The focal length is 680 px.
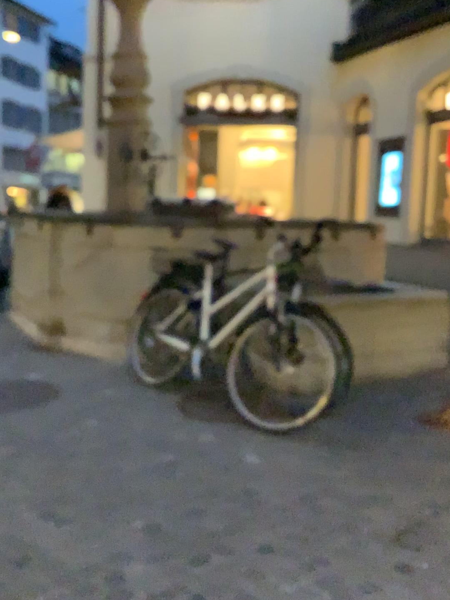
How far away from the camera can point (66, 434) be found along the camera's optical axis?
3.61 m

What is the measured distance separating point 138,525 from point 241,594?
1.89ft

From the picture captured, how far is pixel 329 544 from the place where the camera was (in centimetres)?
259

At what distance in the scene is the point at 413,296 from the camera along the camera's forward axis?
487 centimetres

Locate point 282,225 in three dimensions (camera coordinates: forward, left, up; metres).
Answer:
(4.24, -0.36, 0.47)

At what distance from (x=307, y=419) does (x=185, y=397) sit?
36.8 inches

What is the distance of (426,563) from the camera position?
2479 millimetres

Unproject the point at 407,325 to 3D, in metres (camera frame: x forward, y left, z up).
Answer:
(4.85, -1.29, -0.18)

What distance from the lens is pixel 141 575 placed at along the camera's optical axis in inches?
93.7

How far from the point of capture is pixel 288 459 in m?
3.35

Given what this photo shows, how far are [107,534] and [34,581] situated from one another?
0.35m

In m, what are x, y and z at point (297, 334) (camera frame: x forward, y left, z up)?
(3.87, -0.41, -0.19)

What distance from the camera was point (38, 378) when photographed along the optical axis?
185 inches

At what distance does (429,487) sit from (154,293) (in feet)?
8.11

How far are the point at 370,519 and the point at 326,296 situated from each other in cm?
216

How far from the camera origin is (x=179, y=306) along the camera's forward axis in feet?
15.1

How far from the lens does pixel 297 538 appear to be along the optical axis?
2630mm
